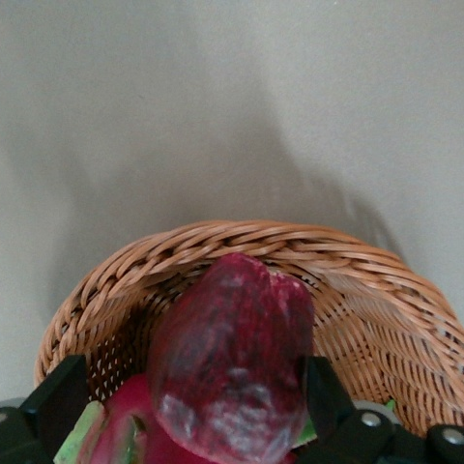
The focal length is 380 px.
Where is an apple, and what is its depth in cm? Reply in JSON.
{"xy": [231, 372], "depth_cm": 14.0}
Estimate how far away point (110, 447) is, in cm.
16.5
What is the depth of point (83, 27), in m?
0.196
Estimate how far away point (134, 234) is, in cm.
23.5
